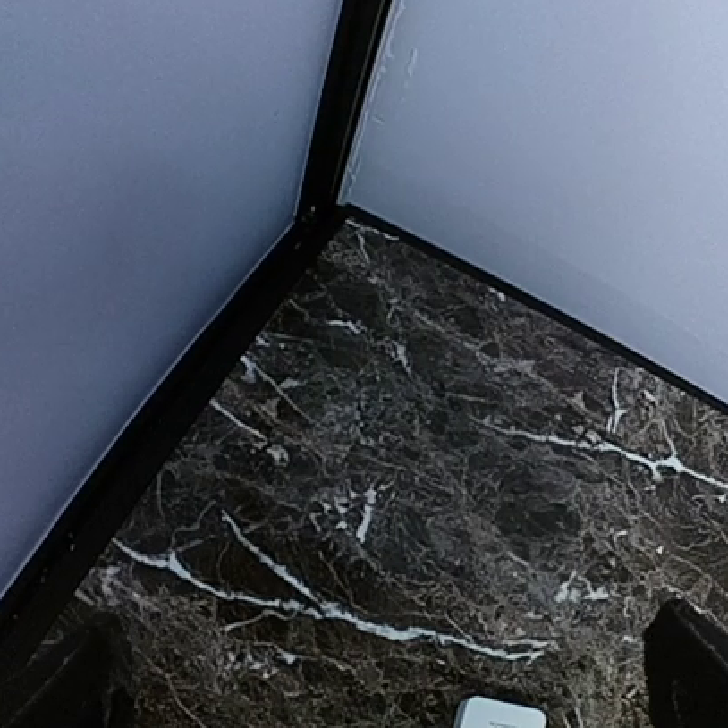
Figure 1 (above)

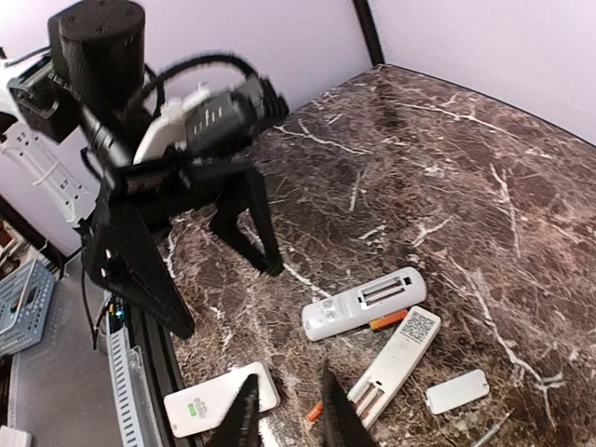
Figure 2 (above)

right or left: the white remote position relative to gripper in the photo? right
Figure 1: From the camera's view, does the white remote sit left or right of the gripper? right
